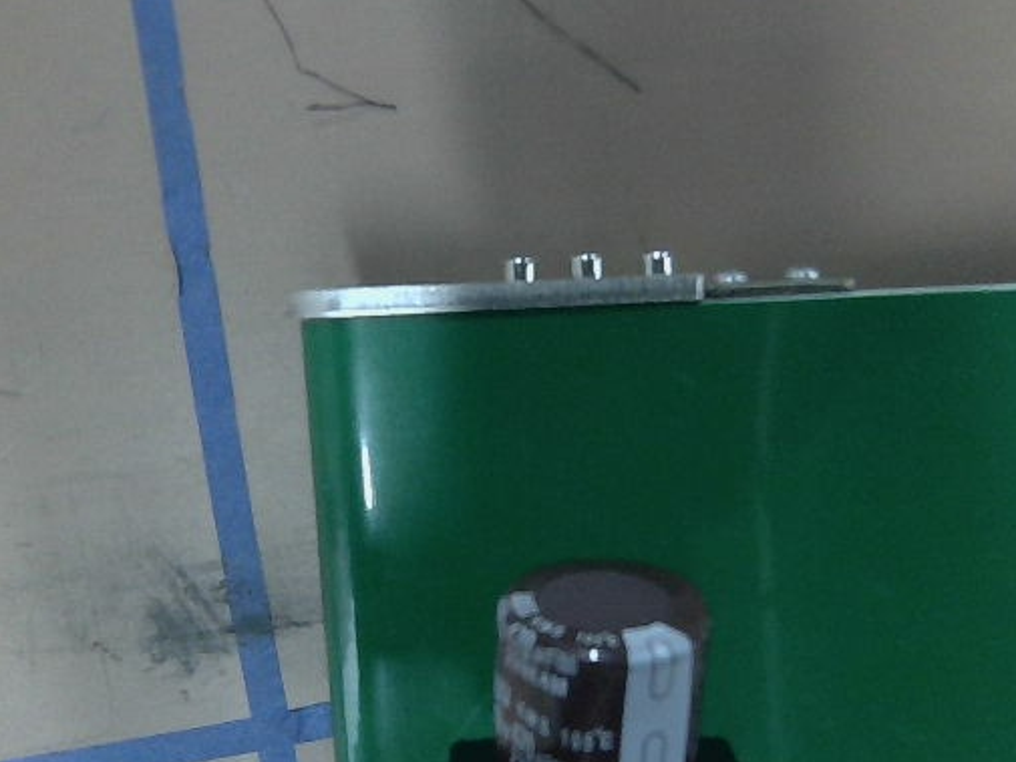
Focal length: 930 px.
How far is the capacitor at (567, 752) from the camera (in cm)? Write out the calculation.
Real size ≈ 2.9 cm
Edges: (497, 752), (691, 752)
Size in the image = 691 - 497 = 194 px
Depth = focal length * real size / size in the image = 930 * 2.9 / 194 = 13.9 cm
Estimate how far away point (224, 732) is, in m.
0.26
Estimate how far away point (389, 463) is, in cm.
18.6
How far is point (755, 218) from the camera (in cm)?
25.8
